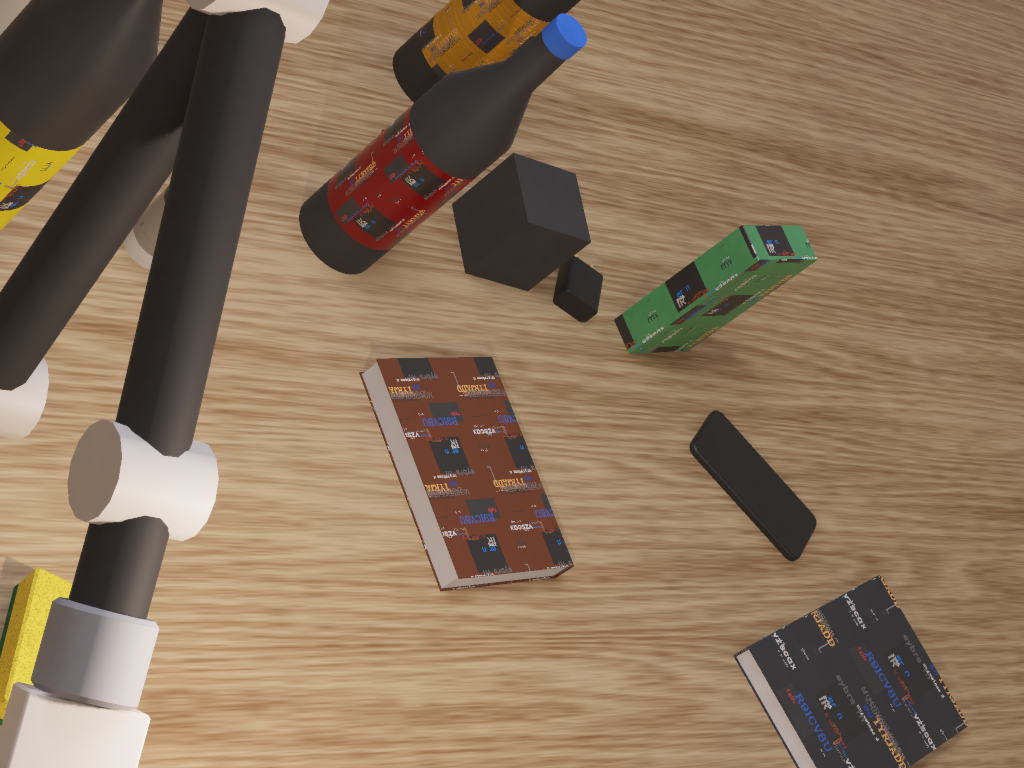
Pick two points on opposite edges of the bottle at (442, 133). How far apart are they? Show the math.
Real size ≈ 7.4 cm
Edges: (415, 103), (479, 174)
Apparent size = √((479 − 415)² + (174 − 103)²) = 96 px
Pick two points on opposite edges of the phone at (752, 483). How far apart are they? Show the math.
Real size ≈ 14.6 cm
Edges: (701, 427), (806, 543)
Apparent size = √((806 − 701)² + (543 − 427)²) = 156 px
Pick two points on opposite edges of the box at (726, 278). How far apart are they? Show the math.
Real size ≈ 19.1 cm
Edges: (627, 349), (801, 227)
Apparent size = √((801 − 627)² + (349 − 227)²) = 213 px
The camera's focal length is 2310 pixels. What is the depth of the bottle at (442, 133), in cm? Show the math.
Distance = focal length × real size ÷ apparent size = 2310 × 7.4 ÷ 96 = 178.1 cm
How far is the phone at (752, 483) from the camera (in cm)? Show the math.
Distance = focal length × real size ÷ apparent size = 2310 × 14.6 ÷ 156 = 216.2 cm
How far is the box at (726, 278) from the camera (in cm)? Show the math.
Distance = focal length × real size ÷ apparent size = 2310 × 19.1 ÷ 213 = 207.1 cm
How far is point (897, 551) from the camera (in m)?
2.23
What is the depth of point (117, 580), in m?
1.20
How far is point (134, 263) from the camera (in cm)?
175.0
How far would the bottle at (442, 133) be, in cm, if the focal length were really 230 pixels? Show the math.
Distance = focal length × real size ÷ apparent size = 230 × 7.4 ÷ 96 = 17.7 cm
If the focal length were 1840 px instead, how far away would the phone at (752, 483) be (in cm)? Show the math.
Distance = focal length × real size ÷ apparent size = 1840 × 14.6 ÷ 156 = 172.2 cm
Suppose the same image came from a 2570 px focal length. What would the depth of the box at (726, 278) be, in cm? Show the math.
Distance = focal length × real size ÷ apparent size = 2570 × 19.1 ÷ 213 = 230.5 cm
